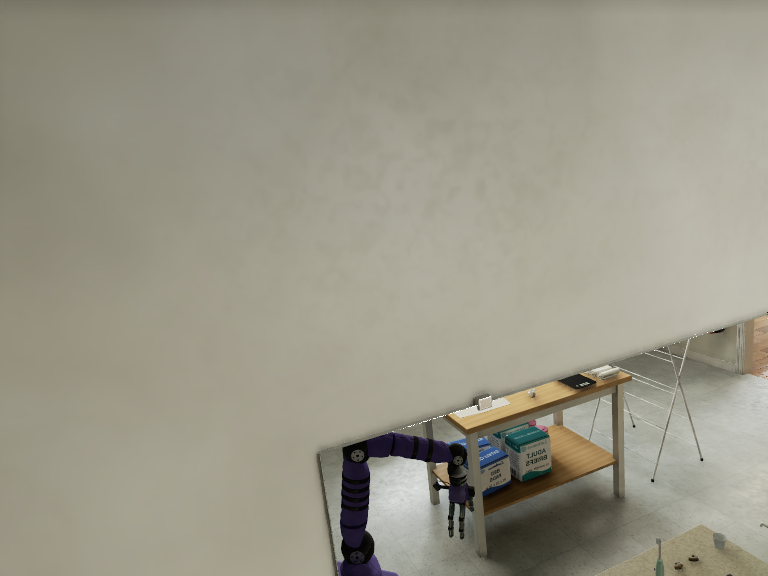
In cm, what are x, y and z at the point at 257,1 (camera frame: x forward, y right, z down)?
(61.5, -14.4, -32.5)

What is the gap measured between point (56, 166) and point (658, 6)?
872 millimetres

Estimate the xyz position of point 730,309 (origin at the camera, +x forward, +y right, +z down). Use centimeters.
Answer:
(102.5, 65.6, 4.1)

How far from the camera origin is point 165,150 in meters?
0.603

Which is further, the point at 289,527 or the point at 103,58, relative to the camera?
the point at 289,527

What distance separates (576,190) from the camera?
83.6cm

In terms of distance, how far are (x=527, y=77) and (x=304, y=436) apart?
58.9 centimetres

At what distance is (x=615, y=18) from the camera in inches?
31.92

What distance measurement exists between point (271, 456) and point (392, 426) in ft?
0.572

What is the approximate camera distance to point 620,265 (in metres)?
0.897

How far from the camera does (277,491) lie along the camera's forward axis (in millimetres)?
724

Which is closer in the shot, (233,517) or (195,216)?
(195,216)

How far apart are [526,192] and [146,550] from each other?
699 millimetres

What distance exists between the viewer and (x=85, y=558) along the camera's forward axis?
642 mm

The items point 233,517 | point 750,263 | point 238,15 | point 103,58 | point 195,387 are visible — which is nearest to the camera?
point 103,58

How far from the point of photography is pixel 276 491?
724 millimetres

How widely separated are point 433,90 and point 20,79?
46.6 cm

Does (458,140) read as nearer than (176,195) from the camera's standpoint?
No

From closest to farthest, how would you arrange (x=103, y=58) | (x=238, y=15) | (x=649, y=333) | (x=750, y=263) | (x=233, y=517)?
(x=103, y=58) < (x=238, y=15) < (x=233, y=517) < (x=649, y=333) < (x=750, y=263)

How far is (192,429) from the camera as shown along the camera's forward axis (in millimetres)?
666

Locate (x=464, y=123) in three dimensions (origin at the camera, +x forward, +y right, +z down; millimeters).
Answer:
(742, 110, -226)

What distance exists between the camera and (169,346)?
640 millimetres

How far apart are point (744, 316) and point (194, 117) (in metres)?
1.038
